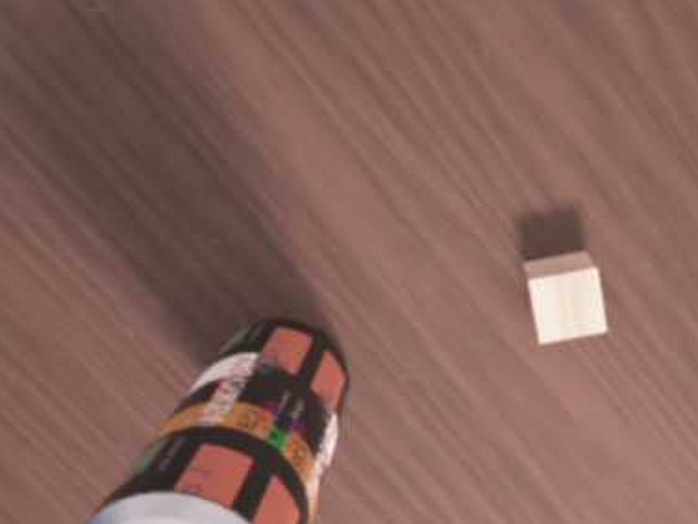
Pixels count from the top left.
the block at 565,297 compared to the can at 215,506, nearer: the can
the surface at 149,519 distance to camera: 0.182 m
the surface at 350,332 vs the surface at 287,510 closest: the surface at 287,510
camera-to-surface at 113,424 distance: 0.331 m
3D dist the can at 215,506 to the block at 565,297: 0.144 m
